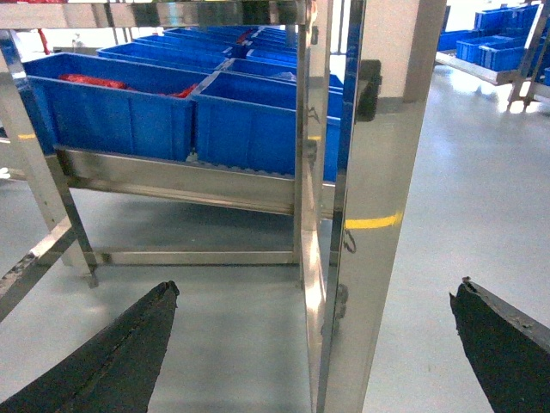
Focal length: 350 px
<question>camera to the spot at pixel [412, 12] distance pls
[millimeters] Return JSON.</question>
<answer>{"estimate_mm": 150}</answer>
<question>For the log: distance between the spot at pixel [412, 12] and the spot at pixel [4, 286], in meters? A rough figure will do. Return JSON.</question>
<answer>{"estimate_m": 0.79}</answer>
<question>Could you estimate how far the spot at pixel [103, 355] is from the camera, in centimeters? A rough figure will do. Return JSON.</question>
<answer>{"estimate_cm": 7}</answer>
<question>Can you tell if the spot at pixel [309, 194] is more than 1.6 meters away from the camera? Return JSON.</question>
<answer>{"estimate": false}</answer>
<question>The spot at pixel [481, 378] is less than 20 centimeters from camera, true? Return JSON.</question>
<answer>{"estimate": true}</answer>
